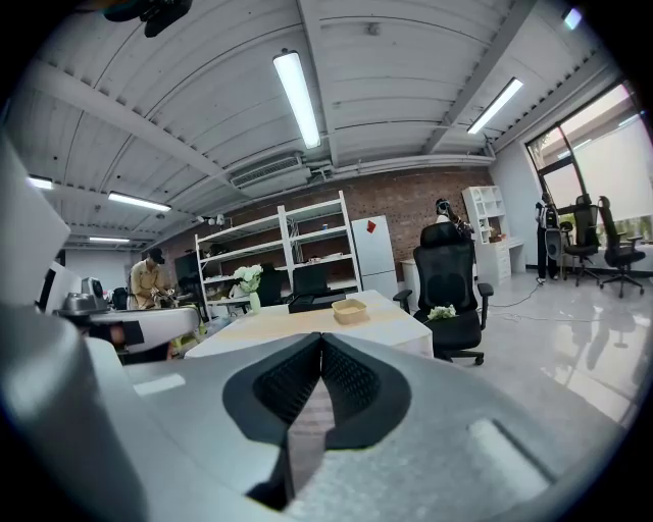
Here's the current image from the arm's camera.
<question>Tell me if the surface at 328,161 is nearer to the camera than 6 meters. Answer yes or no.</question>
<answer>yes</answer>
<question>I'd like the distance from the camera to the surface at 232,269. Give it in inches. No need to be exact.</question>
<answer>123 inches</answer>
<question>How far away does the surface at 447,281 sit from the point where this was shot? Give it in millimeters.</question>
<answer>1011 millimeters</answer>
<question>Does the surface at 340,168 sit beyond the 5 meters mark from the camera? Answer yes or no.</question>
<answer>no</answer>
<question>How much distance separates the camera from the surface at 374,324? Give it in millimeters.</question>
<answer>472 millimeters</answer>
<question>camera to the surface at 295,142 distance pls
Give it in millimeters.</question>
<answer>1943 millimeters</answer>
